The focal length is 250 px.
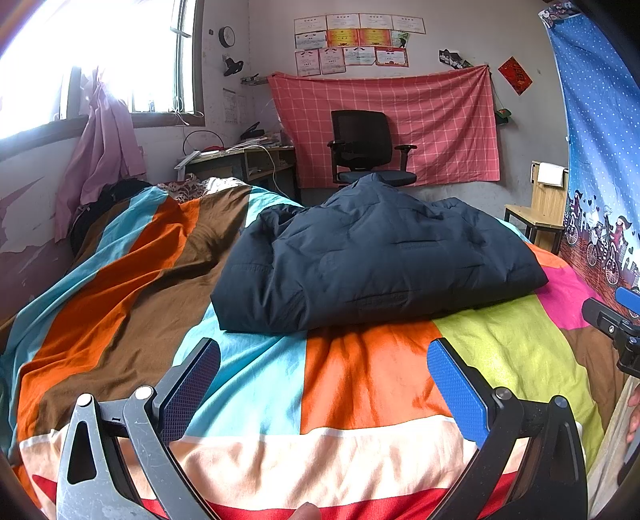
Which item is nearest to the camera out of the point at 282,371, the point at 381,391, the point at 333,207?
the point at 381,391

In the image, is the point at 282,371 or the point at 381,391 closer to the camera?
the point at 381,391

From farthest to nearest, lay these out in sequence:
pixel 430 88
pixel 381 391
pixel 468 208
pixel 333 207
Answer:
pixel 430 88 > pixel 468 208 > pixel 333 207 > pixel 381 391

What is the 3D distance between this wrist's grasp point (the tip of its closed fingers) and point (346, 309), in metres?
0.155

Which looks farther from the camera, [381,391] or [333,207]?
[333,207]

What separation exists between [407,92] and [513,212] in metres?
1.256

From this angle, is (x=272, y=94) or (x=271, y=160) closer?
(x=271, y=160)

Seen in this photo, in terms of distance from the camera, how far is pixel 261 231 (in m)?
0.381

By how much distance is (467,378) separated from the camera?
70mm

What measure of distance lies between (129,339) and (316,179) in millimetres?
1817

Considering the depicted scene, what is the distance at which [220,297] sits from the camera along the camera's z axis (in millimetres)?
297

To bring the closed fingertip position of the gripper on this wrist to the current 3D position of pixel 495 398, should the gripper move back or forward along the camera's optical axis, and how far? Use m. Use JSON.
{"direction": "back", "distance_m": 0.073}

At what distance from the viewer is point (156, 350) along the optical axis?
10.72 inches

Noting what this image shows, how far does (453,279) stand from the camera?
10.60 inches

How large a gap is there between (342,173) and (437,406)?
4.979 ft

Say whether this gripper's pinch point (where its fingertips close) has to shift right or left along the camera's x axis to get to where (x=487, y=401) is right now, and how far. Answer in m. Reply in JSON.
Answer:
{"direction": "right", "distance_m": 0.054}

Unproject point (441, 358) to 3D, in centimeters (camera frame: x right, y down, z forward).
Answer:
(5.2, 3.9, 9.2)

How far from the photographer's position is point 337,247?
0.311 m

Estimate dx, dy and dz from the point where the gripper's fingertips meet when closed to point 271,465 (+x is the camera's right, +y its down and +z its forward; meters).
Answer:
(-0.043, 0.135, 0.029)

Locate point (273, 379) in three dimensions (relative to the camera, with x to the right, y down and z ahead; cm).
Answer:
(-5.4, 12.5, 25.4)

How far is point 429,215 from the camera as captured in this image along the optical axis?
34.8cm

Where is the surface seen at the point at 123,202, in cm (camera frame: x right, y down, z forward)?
(-58.4, -19.6, 53.1)

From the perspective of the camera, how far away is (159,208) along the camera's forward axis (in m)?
0.555

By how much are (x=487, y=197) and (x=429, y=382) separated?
2.221m

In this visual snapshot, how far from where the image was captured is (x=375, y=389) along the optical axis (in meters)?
0.237

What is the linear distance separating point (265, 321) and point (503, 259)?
0.346 metres

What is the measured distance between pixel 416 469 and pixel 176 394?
0.196m
